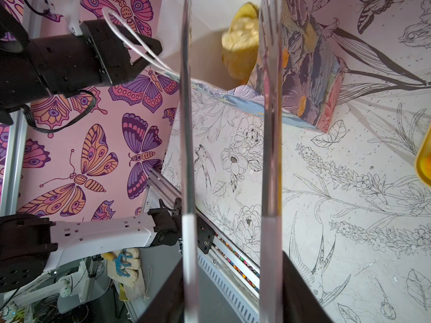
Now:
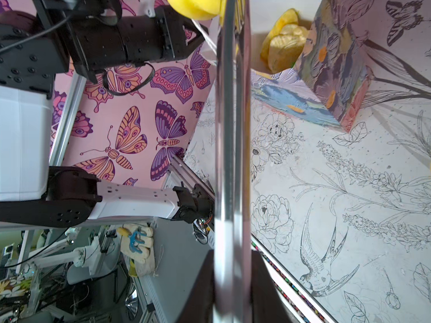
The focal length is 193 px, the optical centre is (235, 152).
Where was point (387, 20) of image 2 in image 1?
[356, 5]
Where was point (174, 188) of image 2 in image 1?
[149, 212]
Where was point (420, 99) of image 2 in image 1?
[397, 91]
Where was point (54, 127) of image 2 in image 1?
[1, 162]
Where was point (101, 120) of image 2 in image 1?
[59, 146]
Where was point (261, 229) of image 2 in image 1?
[247, 242]
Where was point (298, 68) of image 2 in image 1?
[255, 83]
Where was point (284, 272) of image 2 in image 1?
hidden
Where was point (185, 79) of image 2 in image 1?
[151, 86]
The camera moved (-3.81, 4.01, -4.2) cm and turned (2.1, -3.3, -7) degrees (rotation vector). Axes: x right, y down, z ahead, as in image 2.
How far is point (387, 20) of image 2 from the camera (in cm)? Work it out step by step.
In image 1: (356, 5)
Lens distortion: small, but non-square pixels can throw off triangulation
Depth by eye ≈ 40.0 cm
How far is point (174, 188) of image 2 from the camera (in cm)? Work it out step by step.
In image 1: (149, 212)
Lens distortion: small, but non-square pixels can throw off triangulation
Depth by eye ≈ 53.8 cm
